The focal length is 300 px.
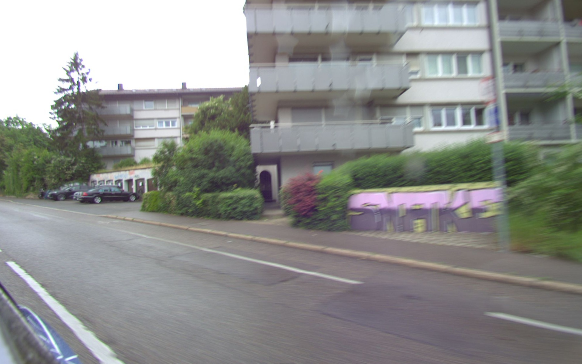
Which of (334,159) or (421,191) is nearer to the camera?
(421,191)

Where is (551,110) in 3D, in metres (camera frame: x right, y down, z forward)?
(15.56, -4.00, 17.73)

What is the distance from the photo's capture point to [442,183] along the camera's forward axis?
872 cm

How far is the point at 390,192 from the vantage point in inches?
349

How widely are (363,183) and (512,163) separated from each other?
3994mm

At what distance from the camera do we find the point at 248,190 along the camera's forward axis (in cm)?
1521

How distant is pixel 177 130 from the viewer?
45.0 metres

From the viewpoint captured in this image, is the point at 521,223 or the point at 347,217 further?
the point at 347,217

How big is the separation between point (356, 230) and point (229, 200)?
17.4 ft

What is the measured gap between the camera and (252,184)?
1711 centimetres

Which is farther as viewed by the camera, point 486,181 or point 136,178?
point 136,178

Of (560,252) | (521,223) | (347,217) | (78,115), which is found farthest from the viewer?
(78,115)

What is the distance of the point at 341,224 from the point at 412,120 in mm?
10044

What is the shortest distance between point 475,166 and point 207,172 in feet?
33.2

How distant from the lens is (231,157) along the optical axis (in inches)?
631

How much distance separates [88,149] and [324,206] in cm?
3952

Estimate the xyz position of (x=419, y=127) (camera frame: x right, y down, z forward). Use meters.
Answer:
(7.22, -2.80, 16.45)

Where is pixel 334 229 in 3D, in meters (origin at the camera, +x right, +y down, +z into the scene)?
(1.45, 1.42, 9.07)

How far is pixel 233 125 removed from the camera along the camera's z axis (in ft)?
86.4

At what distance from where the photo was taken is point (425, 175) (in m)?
8.82

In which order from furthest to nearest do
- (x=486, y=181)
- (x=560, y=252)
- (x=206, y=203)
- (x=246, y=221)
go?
(x=206, y=203) > (x=246, y=221) > (x=486, y=181) > (x=560, y=252)

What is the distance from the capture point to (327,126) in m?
15.9

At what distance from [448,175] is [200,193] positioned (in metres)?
9.85
